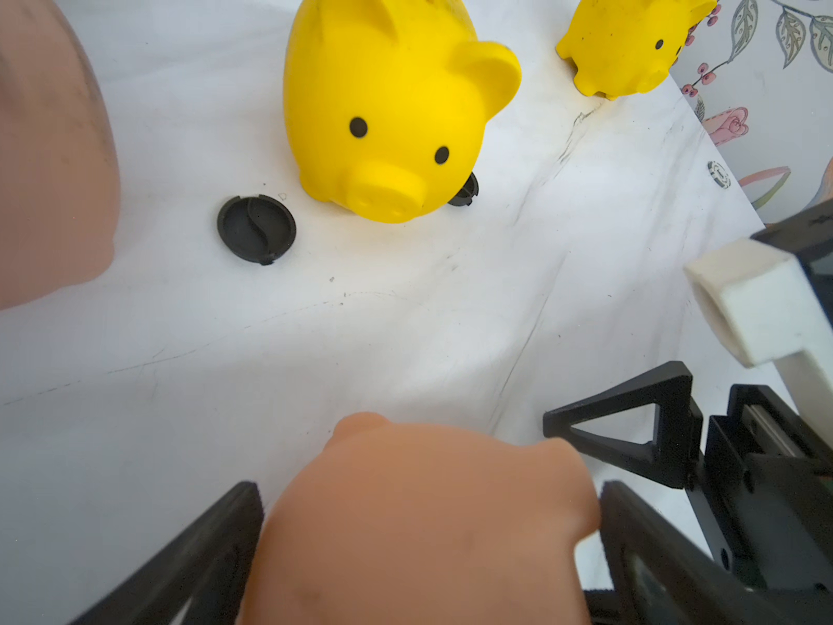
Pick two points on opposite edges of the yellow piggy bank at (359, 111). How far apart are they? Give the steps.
Actual size ≈ 9.3 cm
Edges: (284, 111), (498, 111)
Apparent size = 498 - 284 = 214 px
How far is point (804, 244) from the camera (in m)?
0.087
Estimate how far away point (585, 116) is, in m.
0.375
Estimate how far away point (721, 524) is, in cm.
14.9
